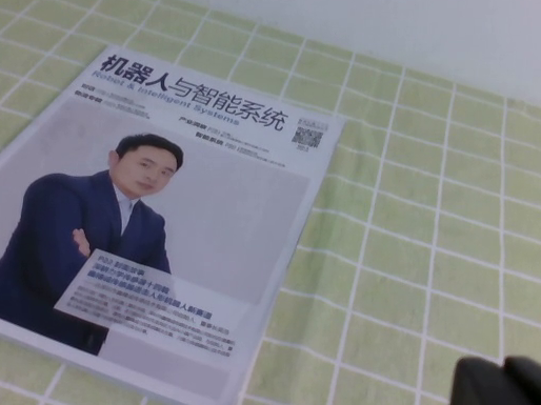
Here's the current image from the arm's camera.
the spot at pixel (182,362) camera distance ... 35 centimetres
more distant: the spot at pixel (476,345) or the spot at pixel (156,368) ... the spot at pixel (476,345)
the spot at pixel (476,345) to the spot at pixel (182,362) dist ... 18 centimetres
lens-to-spot at pixel (169,213) distance ... 42 centimetres
the spot at pixel (387,362) depth ... 38 centimetres
the spot at pixel (180,315) z distance from camera ... 37 centimetres
the spot at pixel (171,107) distance from lens ... 50 centimetres
the spot at pixel (169,213) distance from the spot at pixel (171,107) ... 11 centimetres
